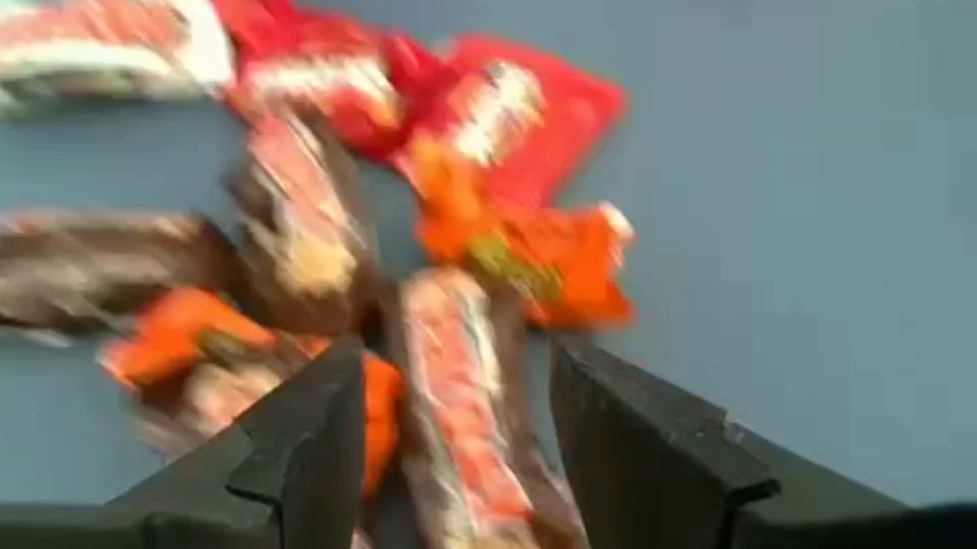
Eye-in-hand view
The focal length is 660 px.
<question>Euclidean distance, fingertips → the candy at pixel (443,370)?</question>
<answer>1.5 inches</answer>
